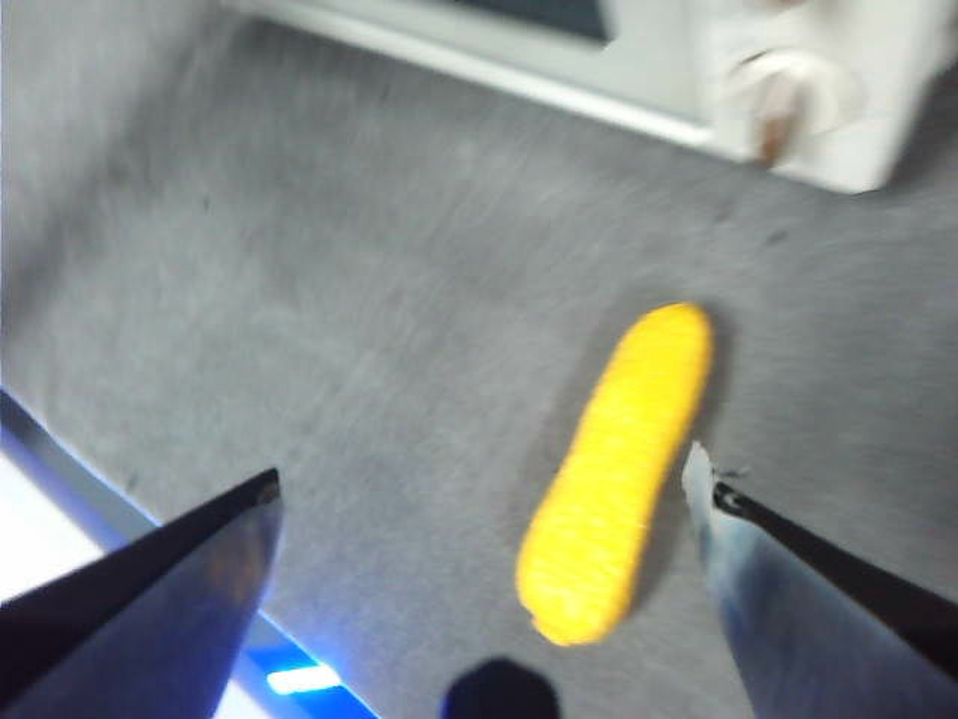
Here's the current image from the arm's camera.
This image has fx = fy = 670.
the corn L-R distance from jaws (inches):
right by 2.2
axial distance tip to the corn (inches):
4.5
